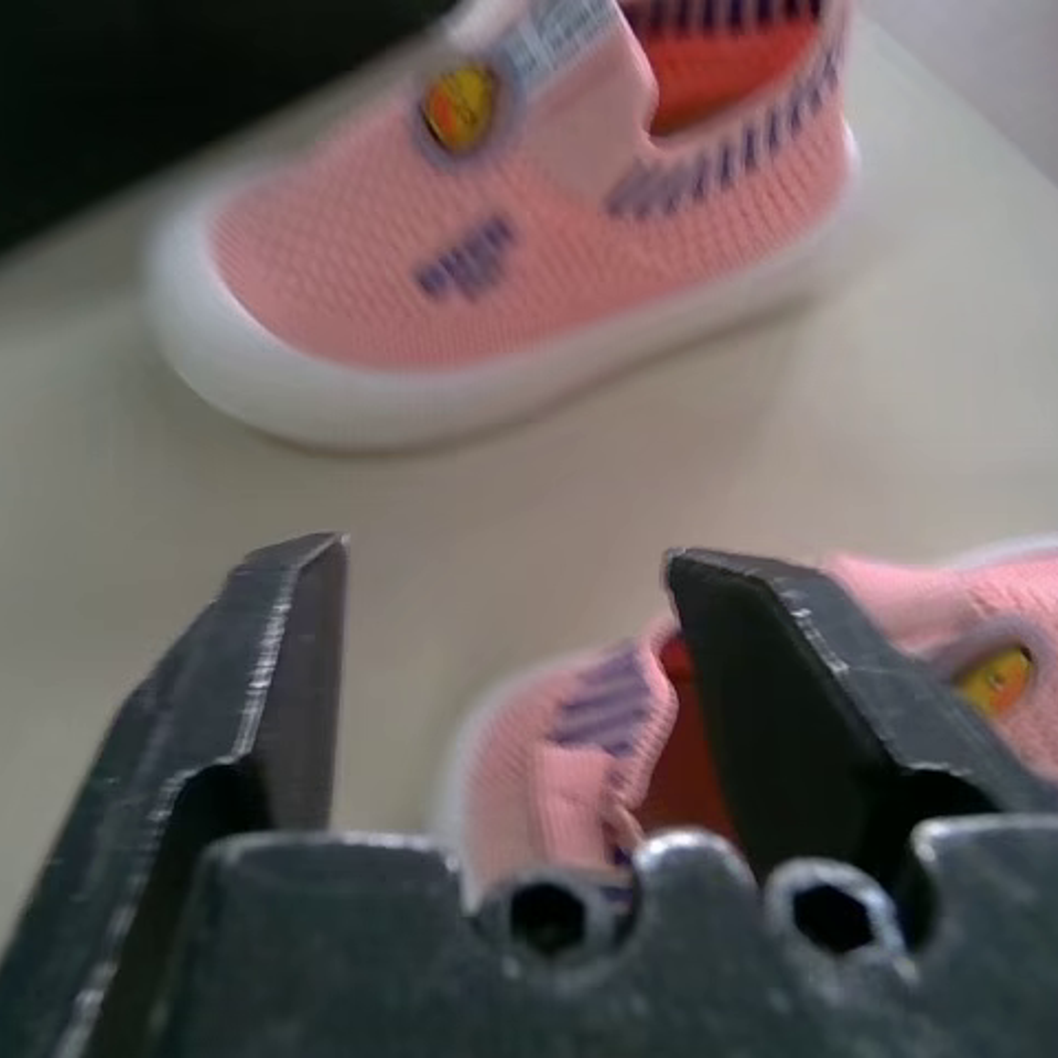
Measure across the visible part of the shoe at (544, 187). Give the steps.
True size ≈ 16.5 cm
Edges: (166, 351), (842, 59)
Size in pixels = √((842 - 166)² + (351 - 59)²) = 736 px
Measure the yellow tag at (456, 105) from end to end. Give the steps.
True size ≈ 1.5 cm
Edges: (423, 98), (494, 115)
Size in pixels = √((494 - 423)² + (115 - 98)²) = 73 px
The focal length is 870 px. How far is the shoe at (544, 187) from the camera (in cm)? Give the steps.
Distance = focal length × true size / size in pixels = 870 × 16.5 / 736 = 19.5 cm
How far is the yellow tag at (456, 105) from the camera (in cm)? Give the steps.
Distance = focal length × true size / size in pixels = 870 × 1.5 / 73 = 17.9 cm
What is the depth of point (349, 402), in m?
0.205
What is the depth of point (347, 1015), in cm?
4.9
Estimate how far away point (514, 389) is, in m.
0.210
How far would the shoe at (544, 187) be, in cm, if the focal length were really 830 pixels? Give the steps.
Distance = focal length × true size / size in pixels = 830 × 16.5 / 736 = 18.6 cm
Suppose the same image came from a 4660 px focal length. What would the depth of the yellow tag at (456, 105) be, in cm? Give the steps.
Distance = focal length × true size / size in pixels = 4660 × 1.5 / 73 = 95.8 cm
